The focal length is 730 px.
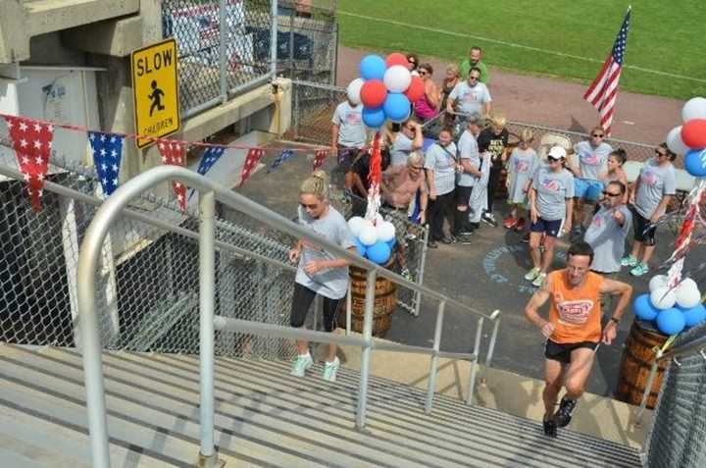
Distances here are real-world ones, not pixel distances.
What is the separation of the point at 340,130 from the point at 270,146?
1.12 metres

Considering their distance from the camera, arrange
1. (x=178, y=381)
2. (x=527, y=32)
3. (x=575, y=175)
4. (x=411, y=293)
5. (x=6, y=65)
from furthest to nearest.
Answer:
(x=527, y=32) > (x=575, y=175) > (x=411, y=293) > (x=6, y=65) > (x=178, y=381)

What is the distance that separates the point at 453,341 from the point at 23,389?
6.06 m

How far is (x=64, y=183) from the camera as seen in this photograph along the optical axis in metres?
5.20

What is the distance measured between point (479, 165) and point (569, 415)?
5.45m

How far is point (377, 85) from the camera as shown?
767cm

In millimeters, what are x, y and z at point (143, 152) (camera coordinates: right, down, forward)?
(-2056, -799, 7211)

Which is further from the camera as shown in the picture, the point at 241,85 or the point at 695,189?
the point at 241,85

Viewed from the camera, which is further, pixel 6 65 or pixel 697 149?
pixel 697 149

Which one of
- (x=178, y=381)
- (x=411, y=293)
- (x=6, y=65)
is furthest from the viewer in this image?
(x=411, y=293)

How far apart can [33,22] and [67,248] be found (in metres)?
1.76

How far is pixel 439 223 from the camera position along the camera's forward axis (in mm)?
10539

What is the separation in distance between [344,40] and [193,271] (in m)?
18.2

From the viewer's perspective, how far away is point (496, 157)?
36.9 feet

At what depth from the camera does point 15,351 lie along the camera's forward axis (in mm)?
3447

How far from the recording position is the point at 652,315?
6992 millimetres

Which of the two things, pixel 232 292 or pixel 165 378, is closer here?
pixel 165 378

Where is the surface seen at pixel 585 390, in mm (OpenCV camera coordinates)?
(2425, 1634, 7645)

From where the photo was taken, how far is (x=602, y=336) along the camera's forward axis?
20.5 feet

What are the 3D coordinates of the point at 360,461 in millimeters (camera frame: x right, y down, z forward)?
(32, 990, 3193)

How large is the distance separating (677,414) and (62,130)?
5.43m

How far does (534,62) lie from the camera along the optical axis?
73.7 ft

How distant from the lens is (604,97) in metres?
13.1
